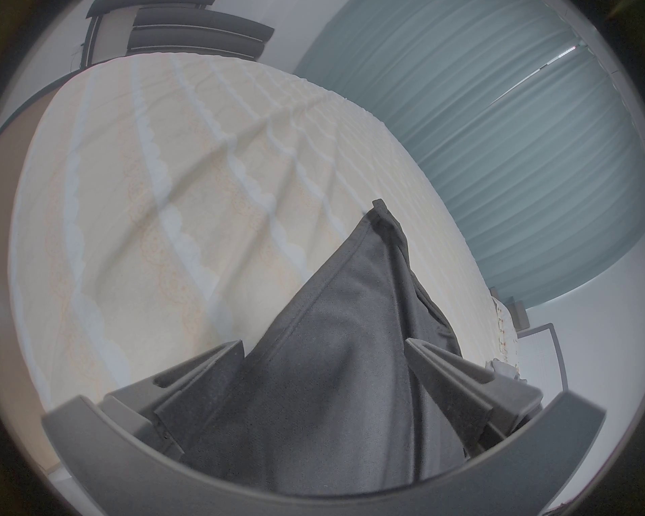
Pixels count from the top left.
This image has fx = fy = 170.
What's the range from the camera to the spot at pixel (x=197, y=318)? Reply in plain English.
The spot at pixel (x=197, y=318) is at a depth of 8.8 cm.
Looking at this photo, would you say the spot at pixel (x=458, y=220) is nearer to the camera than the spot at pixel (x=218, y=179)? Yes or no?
no
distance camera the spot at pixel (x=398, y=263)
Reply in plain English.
Along the camera's viewing axis, the spot at pixel (x=398, y=263) is 22.7 cm out.
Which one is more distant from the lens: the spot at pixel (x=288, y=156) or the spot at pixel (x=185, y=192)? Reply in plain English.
Between the spot at pixel (x=288, y=156) and the spot at pixel (x=185, y=192), the one lying at greater depth is the spot at pixel (x=288, y=156).
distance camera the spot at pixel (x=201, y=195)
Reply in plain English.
The spot at pixel (x=201, y=195) has a depth from the camera of 11.5 cm.
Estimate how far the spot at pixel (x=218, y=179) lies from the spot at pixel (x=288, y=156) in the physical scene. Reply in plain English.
The estimated distance from the spot at pixel (x=218, y=179) to the spot at pixel (x=288, y=156) is 9.7 cm.
